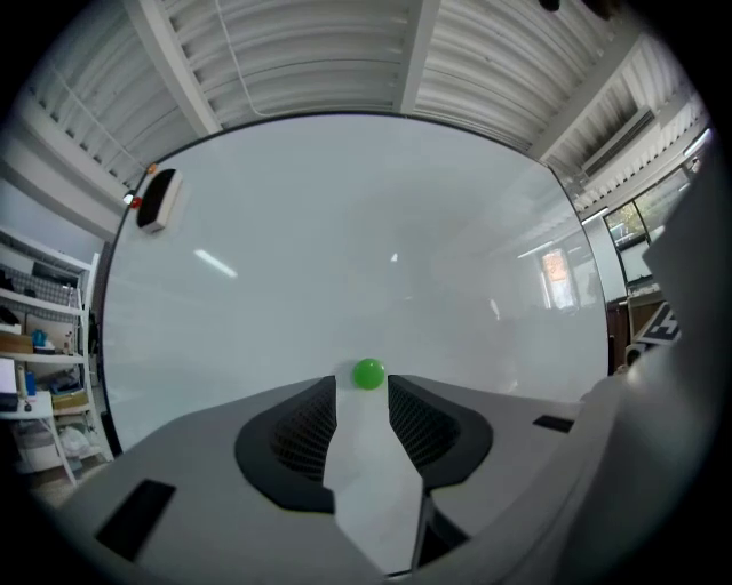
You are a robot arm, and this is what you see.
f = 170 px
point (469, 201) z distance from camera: 233 mm
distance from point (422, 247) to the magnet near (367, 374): 158 mm
